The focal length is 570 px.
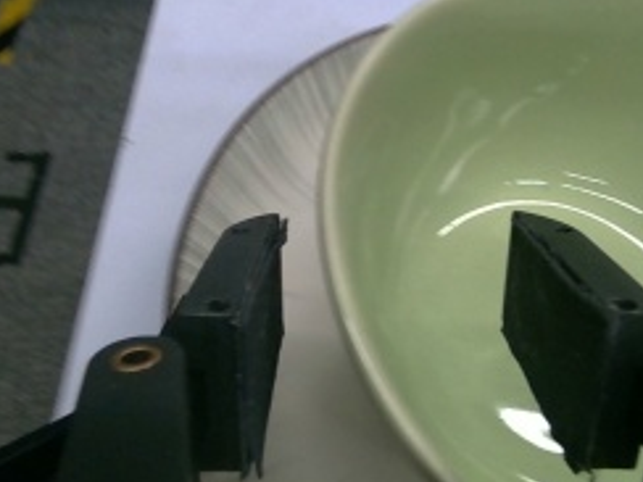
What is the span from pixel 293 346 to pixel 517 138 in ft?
0.25

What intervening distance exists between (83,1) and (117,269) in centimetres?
109.2

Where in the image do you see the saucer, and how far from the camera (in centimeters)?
(262, 135), 14.6 centimeters

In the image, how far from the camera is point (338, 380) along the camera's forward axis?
0.452 ft

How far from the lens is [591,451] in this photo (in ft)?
0.24

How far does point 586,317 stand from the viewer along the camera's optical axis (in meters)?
0.07

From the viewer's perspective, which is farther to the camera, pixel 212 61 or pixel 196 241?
pixel 212 61

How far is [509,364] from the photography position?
13.9 cm

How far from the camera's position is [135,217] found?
0.530 feet

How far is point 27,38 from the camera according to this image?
40.00 inches

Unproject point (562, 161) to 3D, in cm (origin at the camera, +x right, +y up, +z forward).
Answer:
(6.2, 2.0, 14.4)

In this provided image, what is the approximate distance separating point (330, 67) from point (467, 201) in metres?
0.05

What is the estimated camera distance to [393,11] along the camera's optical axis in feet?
0.68

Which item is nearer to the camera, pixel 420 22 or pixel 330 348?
pixel 420 22

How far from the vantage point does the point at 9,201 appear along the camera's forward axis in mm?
867

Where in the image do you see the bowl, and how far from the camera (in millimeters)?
[623, 148], 140 millimeters

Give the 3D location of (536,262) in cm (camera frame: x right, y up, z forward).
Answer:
(3.3, -0.3, 8.7)

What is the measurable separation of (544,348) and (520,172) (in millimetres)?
71

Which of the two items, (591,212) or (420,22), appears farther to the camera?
(591,212)
